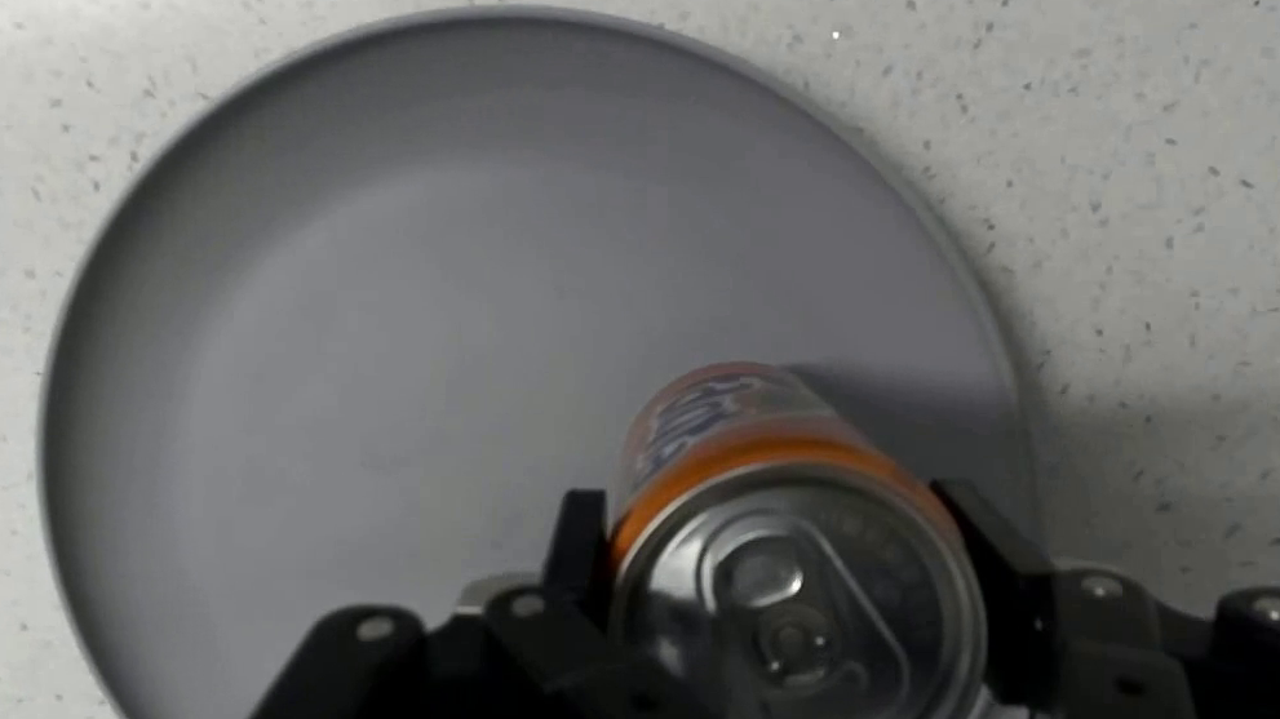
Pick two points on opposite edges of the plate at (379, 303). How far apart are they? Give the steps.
Real size ≈ 24.2 cm
Edge pixels: (42, 482), (918, 207)
Size in pixels = √((918 - 42)² + (482 - 207)²) = 918 px
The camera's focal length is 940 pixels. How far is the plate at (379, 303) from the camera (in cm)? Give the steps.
Distance = focal length · real size / size in pixels = 940 · 24.2 / 918 = 24.8 cm
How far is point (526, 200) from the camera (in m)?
0.240
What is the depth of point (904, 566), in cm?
13.6
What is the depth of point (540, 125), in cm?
23.3
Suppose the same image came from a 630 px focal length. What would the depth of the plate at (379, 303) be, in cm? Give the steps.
Distance = focal length · real size / size in pixels = 630 · 24.2 / 918 = 16.6 cm
